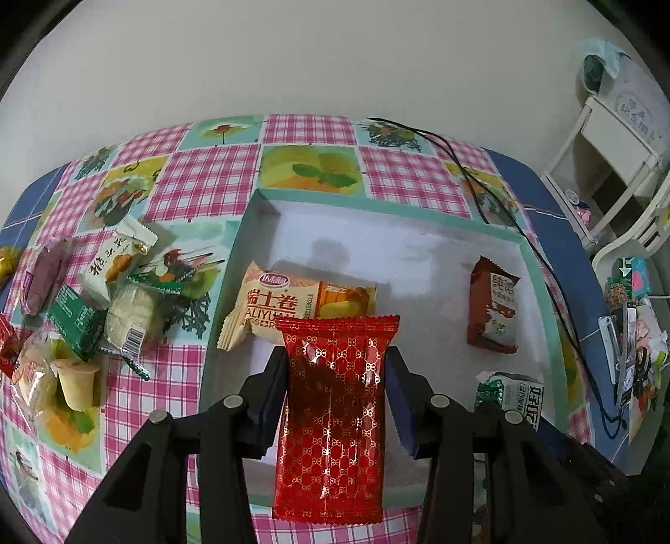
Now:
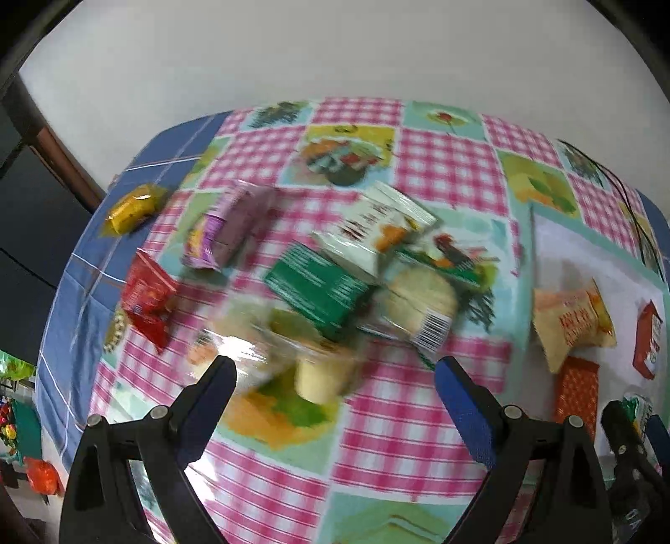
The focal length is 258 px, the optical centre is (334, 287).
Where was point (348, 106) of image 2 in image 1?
[142, 143]
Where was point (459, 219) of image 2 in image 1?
[192, 230]
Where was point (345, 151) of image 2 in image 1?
[121, 191]
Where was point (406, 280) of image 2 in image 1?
[121, 301]
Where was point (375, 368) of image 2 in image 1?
[114, 381]
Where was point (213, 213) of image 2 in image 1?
[28, 269]
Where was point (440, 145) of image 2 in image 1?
[202, 160]
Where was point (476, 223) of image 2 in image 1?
[209, 230]
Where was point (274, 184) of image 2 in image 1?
[73, 233]
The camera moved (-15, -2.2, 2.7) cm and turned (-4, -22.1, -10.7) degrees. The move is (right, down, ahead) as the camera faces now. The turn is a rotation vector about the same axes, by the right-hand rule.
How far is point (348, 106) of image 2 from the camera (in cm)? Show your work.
In image 1: (142, 143)
Lens distortion: too large to triangulate
Depth by eye ≈ 30.8 cm
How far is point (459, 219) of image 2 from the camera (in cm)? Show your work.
In image 1: (192, 230)
Lens distortion: too large to triangulate
Depth by eye ≈ 21.4 cm
